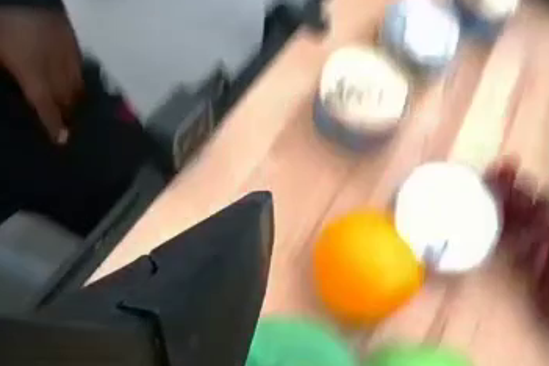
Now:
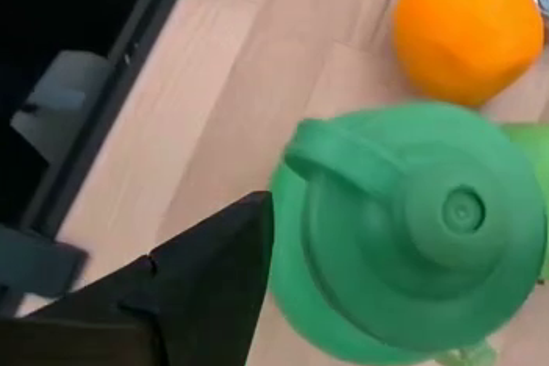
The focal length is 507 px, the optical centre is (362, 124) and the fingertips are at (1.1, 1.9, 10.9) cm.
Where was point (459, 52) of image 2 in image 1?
[357, 281]
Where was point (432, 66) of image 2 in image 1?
[336, 290]
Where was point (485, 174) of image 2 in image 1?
out of view
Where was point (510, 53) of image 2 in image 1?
[395, 288]
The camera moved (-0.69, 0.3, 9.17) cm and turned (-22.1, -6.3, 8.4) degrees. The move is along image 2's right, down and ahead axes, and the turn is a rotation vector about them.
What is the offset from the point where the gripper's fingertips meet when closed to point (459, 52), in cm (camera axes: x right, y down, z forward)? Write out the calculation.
Match in image 1: (357, 281)
Lens distortion: small
Without the rotation = (357, 281) rotated by (22.1, 6.3, -8.4) degrees = (421, 76)
Shift in x = 421 - 459 = -38 px
Pixels from centre = 421 - 362 = 59 px
Depth = (focal length · move right - pixels from centre · move ahead) / shift = (507 · (-0.69) - 59 · 9.17) / (-38) = (-349.83 - 541.03) / (-38) = -890.86 / (-38) = 23.4 cm
Right of the camera = (x - centre x) · depth / focal length = (459 - 362) · 23.4 / 507 = 4.5 cm
Down from the camera = (y - centre y) · depth / focal length = (52 - 124) · 23.4 / 507 = -3.3 cm
Offset = (right, down, depth) - fingertips = (4.5, -3.3, 23.4) - (1.1, 1.9, 10.9) = (3.4, -5.2, 12.5) cm
Would closing now pinch that exact spot? no
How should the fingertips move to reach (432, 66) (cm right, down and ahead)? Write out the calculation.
Match in image 1: (336, 290)
Lens distortion: small
Without the rotation = (336, 290) rotated by (22.1, 6.3, -8.4) degrees = (402, 87)
Shift in x = 402 - 432 = -30 px
Pixels from centre = 402 - 362 = 40 px
Depth = (focal length · move right - pixels from centre · move ahead) / shift = (507 · (-0.69) - 40 · 9.17) / (-30) = (-349.83 - 366.8) / (-30) = -716.63 / (-30) = 23.9 cm
Right of the camera = (x - centre x) · depth / focal length = (432 - 362) · 23.9 / 507 = 3.3 cm
Down from the camera = (y - centre y) · depth / focal length = (66 - 124) · 23.9 / 507 = -2.7 cm
Offset = (right, down, depth) - fingertips = (3.3, -2.7, 23.9) - (1.1, 1.9, 10.9) = (2.2, -4.6, 13.0) cm
Would closing now pinch that exact spot? no
